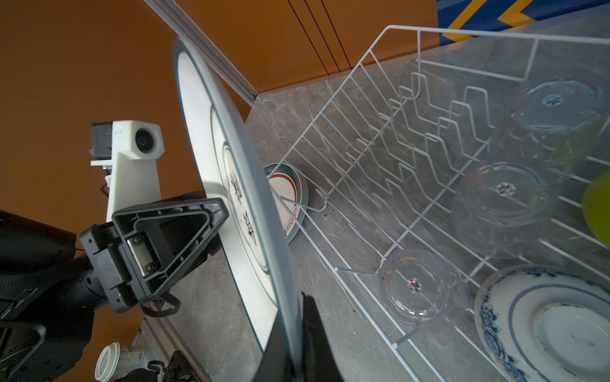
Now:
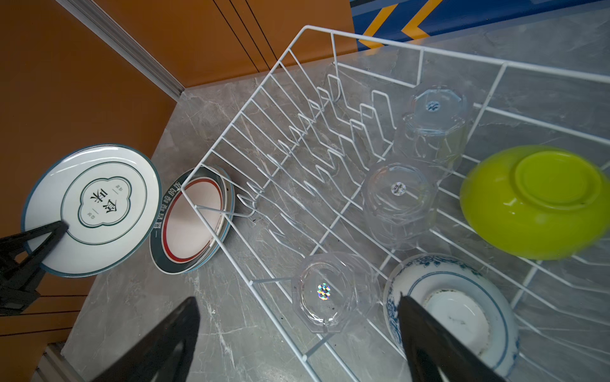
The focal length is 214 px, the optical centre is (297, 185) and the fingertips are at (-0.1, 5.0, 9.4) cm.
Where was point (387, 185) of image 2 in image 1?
[490, 185]
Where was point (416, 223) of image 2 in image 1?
[524, 229]
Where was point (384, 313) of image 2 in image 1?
[476, 322]
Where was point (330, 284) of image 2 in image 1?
[421, 279]
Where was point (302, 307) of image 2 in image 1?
[389, 298]
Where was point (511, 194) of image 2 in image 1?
out of view
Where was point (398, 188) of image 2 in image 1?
[505, 189]
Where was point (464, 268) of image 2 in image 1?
[592, 285]
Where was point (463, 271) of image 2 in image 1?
[590, 287]
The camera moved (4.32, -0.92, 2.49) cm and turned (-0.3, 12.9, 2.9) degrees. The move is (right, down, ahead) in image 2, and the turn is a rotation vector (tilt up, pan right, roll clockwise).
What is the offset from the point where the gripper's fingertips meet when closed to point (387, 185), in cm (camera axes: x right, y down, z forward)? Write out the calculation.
Same point in image 1: (490, 185)
Lens distortion: small
Corrected for the turn = (490, 185) rotated by (0.3, -12.9, -2.9) degrees = (416, 177)
Disparity in x = 416 − 387 = 29 px
Pixels from centre = 416 − 297 = 119 px
Depth = (focal length × move right − pixels from centre × move ahead) / disparity = (214 × 4.32 − 119 × 2.49) / 29 = (924.48 − 296.31) / 29 = 628.17 / 29 = 21.7 cm
Right of the camera = (x − centre x) × depth / focal length = (387 − 297) × 21.7 / 214 = 9.1 cm
Down from the camera = (y − centre y) × depth / focal length = (185 − 185) × 21.7 / 214 = 0.0 cm
Offset = (right, down, depth) − fingertips = (9.1, 0.0, 21.7) − (-0.1, 5.0, 9.4) = (9.2, -5.0, 12.3) cm
Is that point where the fingertips would close? no
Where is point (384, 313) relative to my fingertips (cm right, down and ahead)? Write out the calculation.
Same point in image 1: (476, 322)
Lens distortion: small
Corrected for the turn = (476, 322) rotated by (0.3, -12.9, -2.9) degrees = (411, 294)
Disparity in x = 411 − 384 = 27 px
Pixels from centre = 411 − 297 = 114 px
Depth = (focal length × move right − pixels from centre × move ahead) / disparity = (214 × 4.32 − 114 × 2.49) / 27 = (924.48 − 283.86) / 27 = 640.62 / 27 = 23.7 cm
Right of the camera ≈ 9.7 cm
Down from the camera ≈ 13.3 cm
Offset = (right, down, depth) − fingertips = (9.7, 13.3, 23.7) − (-0.1, 5.0, 9.4) = (9.8, 8.3, 14.3) cm
Is that point where the fingertips would close? no
